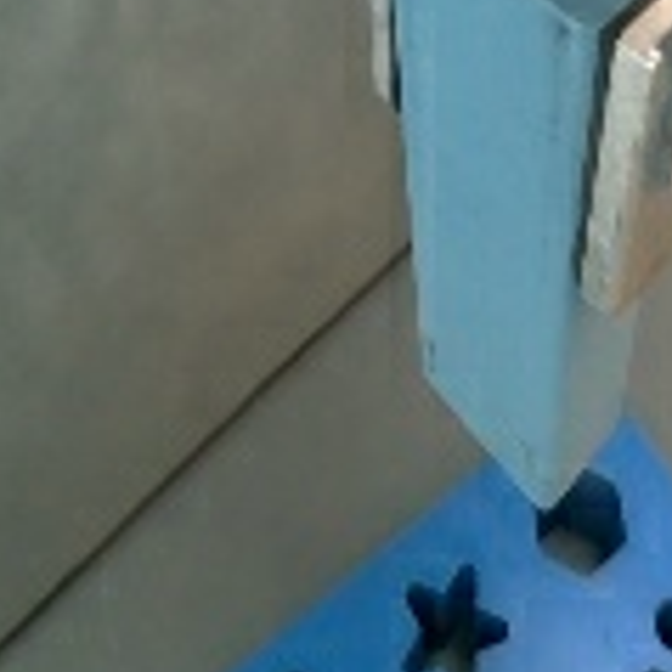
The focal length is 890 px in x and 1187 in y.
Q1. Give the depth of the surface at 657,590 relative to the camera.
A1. Roughly 365 mm from the viewpoint.

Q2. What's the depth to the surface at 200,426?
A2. That's 476 mm.

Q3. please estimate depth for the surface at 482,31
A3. Depth: 123 mm.

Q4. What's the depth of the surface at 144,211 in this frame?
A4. 456 mm from the camera.

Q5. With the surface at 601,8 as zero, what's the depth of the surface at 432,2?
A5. The gap is 23 mm.

